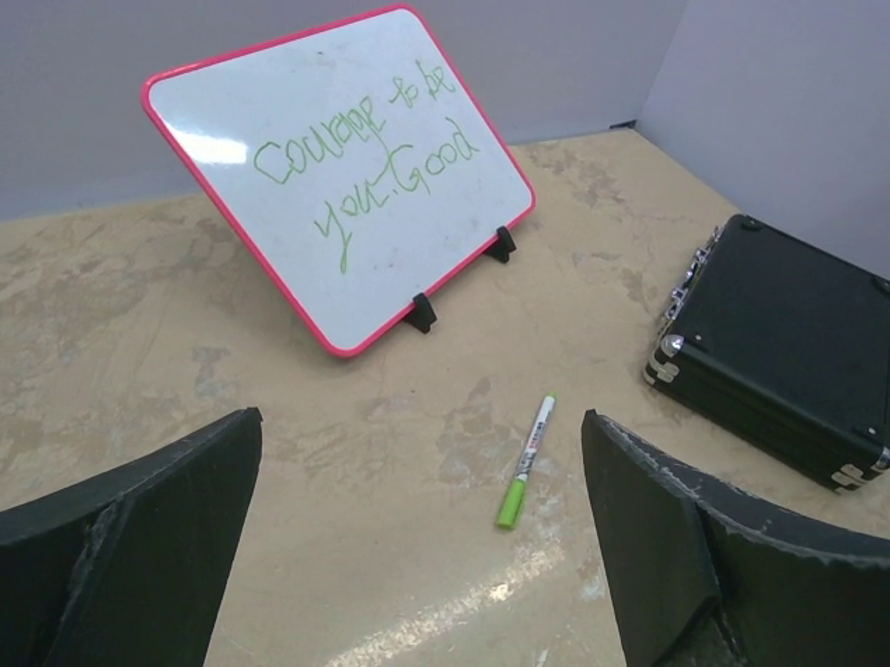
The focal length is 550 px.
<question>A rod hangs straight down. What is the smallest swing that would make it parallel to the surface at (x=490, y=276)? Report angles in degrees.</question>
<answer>90</answer>
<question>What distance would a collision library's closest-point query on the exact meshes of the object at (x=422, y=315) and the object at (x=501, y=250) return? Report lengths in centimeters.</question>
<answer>13.6</answer>
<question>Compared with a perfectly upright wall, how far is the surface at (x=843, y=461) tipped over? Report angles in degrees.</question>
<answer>1</answer>
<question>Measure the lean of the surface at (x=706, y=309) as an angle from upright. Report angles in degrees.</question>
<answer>89</answer>
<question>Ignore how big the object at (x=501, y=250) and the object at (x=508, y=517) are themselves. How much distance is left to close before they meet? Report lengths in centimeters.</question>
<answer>18.7</answer>
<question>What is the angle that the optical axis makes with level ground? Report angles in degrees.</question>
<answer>47</answer>
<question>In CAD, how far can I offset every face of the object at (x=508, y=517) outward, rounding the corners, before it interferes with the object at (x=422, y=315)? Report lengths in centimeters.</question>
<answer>12.6</answer>
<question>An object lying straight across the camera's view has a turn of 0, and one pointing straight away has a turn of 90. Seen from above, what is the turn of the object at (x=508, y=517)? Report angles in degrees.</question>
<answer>67</answer>
